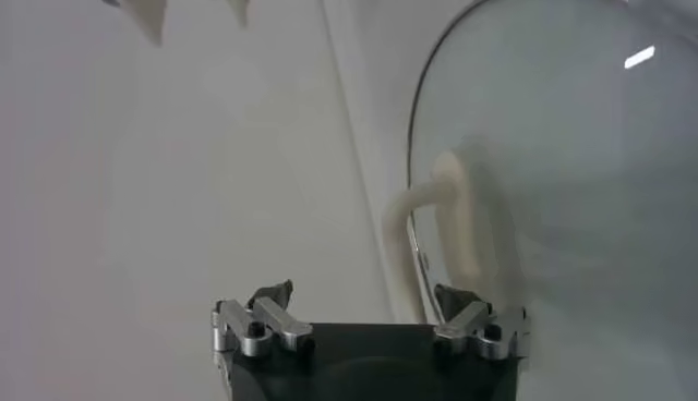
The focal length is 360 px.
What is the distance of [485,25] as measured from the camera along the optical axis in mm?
202

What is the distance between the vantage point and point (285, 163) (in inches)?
21.36

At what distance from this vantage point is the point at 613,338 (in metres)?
0.167

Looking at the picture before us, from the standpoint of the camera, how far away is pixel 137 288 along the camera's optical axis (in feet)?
1.615

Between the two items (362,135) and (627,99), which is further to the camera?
(362,135)

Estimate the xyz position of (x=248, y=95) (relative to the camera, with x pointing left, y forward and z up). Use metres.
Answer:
(0.154, 0.538, 0.160)

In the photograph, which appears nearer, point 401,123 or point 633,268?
point 633,268

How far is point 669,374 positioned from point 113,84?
631 mm

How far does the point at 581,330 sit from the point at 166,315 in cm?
49.8

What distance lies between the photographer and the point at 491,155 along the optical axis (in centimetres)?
22.5

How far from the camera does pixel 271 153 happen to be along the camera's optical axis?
53.9 cm

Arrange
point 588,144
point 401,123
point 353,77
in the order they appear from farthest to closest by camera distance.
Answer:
point 353,77
point 401,123
point 588,144

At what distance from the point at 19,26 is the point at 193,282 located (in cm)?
42.0

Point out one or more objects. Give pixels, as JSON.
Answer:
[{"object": "handle", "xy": [401, 235]}]

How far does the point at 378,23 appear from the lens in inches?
13.64

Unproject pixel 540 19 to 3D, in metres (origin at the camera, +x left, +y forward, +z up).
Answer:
(-0.088, 0.165, 0.085)

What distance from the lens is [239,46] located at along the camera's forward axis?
54.0 cm

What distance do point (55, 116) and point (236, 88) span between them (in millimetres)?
244
